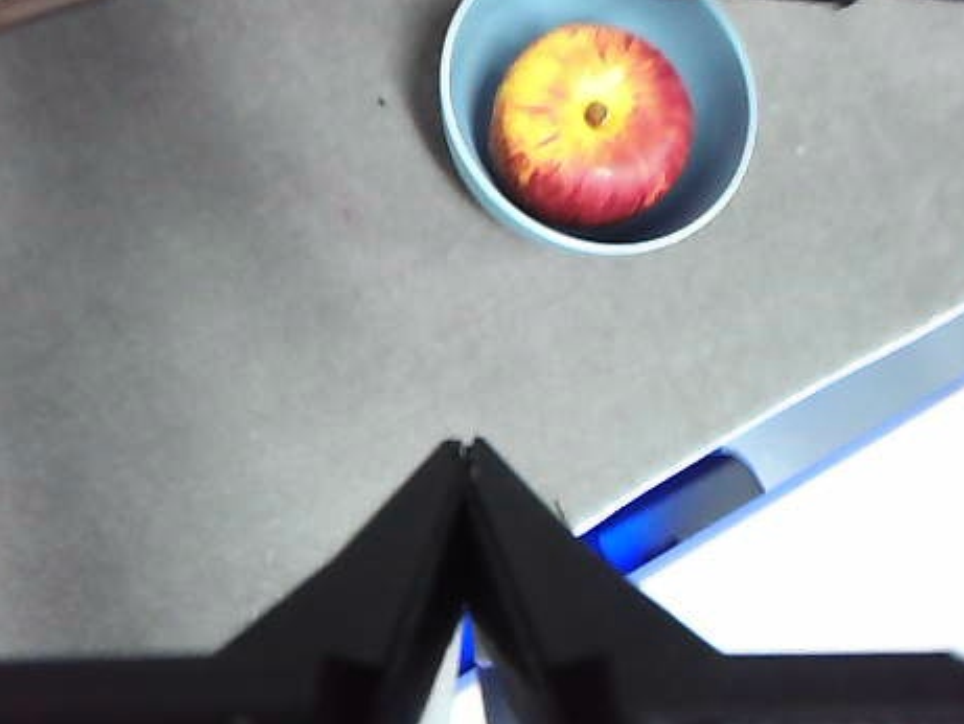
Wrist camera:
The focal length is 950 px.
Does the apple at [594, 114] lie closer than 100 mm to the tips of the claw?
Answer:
no
